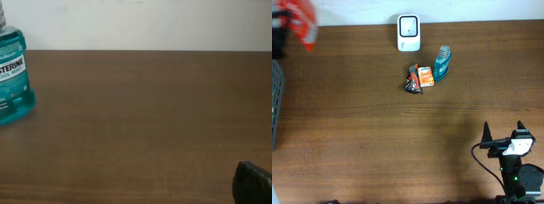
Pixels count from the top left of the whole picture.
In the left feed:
Measure the gap from the fingertips to the Listerine bottle at <3, 79>. -> Around 0.297 m
